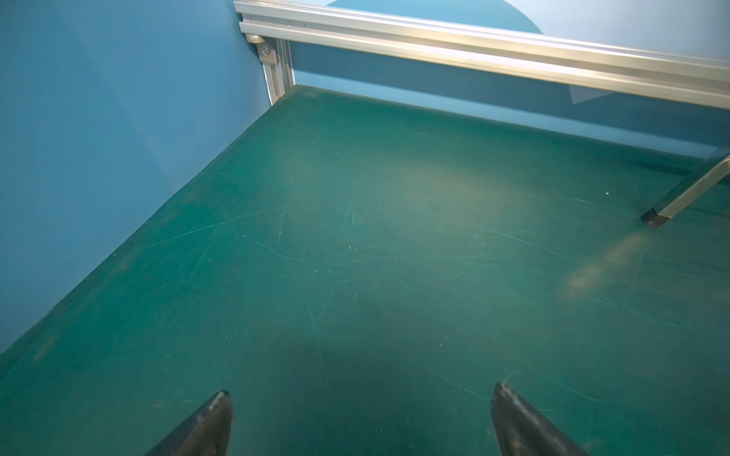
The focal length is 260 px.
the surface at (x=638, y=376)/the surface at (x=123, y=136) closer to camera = surface at (x=638, y=376)
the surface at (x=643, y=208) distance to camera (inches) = 10
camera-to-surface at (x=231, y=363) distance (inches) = 6
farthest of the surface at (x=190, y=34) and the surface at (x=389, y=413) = surface at (x=190, y=34)
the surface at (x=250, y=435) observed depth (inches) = 6
